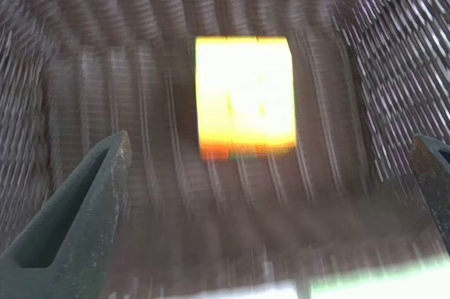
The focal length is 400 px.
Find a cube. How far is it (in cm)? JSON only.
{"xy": [245, 95], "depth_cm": 24.0}
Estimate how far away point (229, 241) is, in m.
0.225
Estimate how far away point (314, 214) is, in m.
0.257
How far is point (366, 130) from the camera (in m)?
0.304
